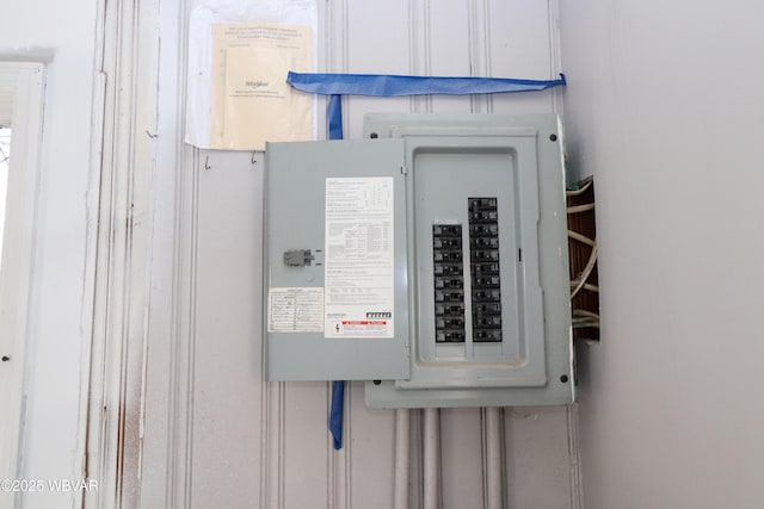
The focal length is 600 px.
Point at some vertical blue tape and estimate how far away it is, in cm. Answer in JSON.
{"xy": [336, 385], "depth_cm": 115.4}
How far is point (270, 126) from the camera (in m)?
1.214
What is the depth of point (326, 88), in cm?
121.6
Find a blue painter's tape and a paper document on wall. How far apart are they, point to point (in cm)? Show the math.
Blue painter's tape: at (411, 85), depth ≈ 122.3 cm
Paper document on wall: at (258, 85), depth ≈ 122.2 cm
Gap across the image ≈ 31.1 cm
Depth gap = 122.3 - 122.2 = 0.1 cm
Distance = sqrt(gap across the image^2 + depth gap^2) = sqrt(31.1^2 + 0.1^2) = 31.1 cm
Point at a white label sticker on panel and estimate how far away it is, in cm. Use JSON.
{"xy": [358, 258], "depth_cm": 107.7}
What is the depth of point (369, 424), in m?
1.174
